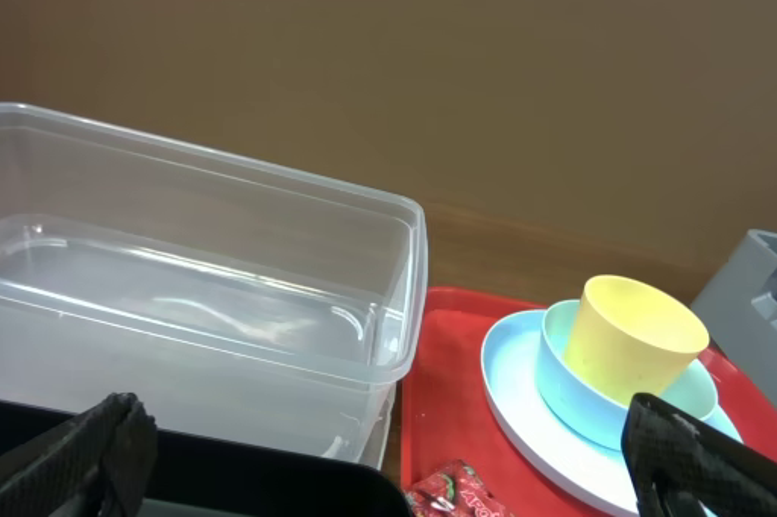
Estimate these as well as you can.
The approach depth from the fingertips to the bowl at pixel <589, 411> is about 16.5 centimetres.
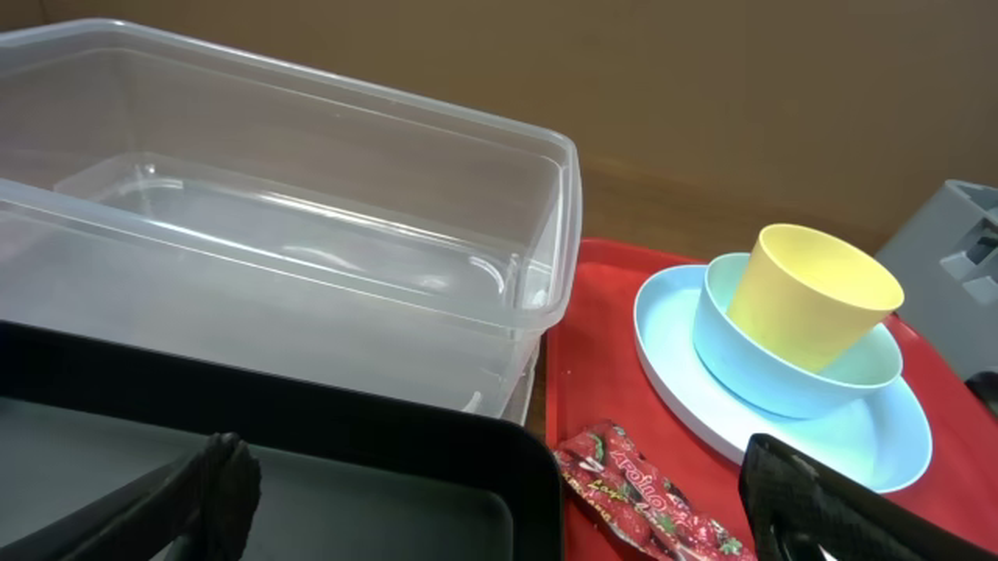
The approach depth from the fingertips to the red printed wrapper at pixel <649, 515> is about 8.9 centimetres.
